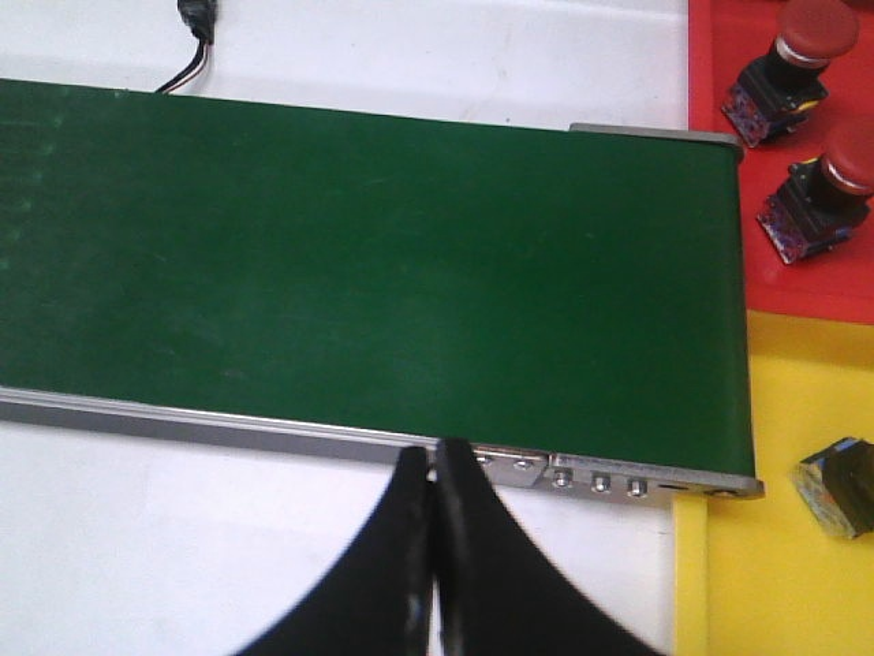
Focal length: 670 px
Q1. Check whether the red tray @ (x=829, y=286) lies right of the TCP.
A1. Yep

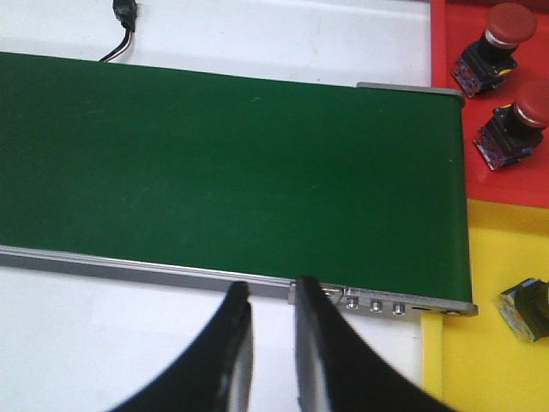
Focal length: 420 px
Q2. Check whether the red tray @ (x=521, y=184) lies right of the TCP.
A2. Yep

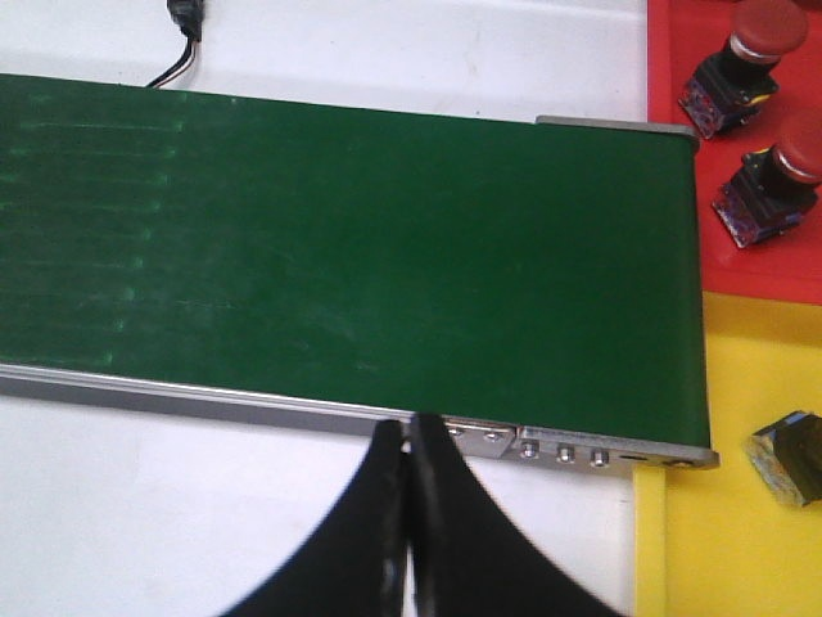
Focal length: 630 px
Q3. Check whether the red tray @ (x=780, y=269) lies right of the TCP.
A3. Yep

